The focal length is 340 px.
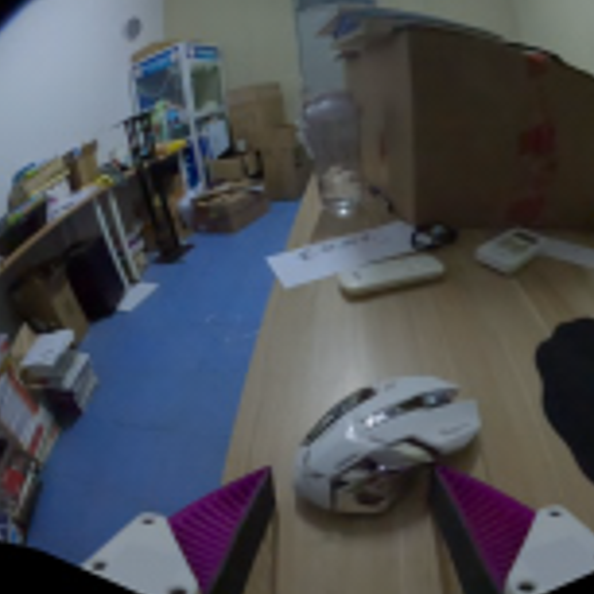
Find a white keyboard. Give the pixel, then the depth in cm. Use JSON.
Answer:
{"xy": [397, 273], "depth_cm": 35.9}

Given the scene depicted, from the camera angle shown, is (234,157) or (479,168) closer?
(479,168)

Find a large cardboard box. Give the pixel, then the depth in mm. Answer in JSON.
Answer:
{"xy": [483, 122], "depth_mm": 369}

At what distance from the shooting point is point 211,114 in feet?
9.967

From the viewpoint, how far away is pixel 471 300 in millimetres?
320

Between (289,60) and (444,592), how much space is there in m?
4.011

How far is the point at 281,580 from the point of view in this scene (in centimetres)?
14.0

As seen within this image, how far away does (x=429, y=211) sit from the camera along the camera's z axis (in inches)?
17.90

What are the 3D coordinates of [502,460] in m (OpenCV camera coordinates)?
(0.133, 0.105, 0.174)

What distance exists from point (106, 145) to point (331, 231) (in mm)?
2949

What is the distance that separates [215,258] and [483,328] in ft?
7.122

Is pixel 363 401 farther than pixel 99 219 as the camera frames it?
No

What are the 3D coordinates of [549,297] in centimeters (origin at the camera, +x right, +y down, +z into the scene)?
(28.1, -0.9, 30.6)

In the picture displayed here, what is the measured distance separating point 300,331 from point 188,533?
24.4 centimetres

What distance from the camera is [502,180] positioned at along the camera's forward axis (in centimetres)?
41.4

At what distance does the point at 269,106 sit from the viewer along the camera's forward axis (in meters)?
2.999

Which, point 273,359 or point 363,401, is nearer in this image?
point 363,401

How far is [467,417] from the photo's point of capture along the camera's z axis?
0.176 metres

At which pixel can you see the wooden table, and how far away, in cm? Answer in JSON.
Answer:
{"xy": [335, 355], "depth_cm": 28.8}

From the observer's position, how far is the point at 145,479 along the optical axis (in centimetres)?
96.3

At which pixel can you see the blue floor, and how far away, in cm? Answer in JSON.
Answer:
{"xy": [149, 355], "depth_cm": 152.8}
